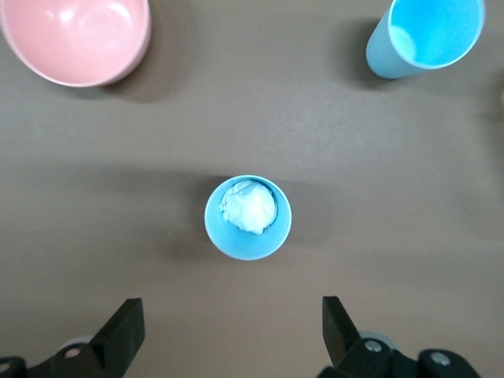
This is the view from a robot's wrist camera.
Question: Looking at a transparency of this image from its reverse side, is the blue cup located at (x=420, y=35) to the right or left?
Answer: left

Question: A vertical line starts at the photo's centre and slides sideways. To reach a side edge without ever crossing the blue cup, which way should it slide, left or right?
Answer: left

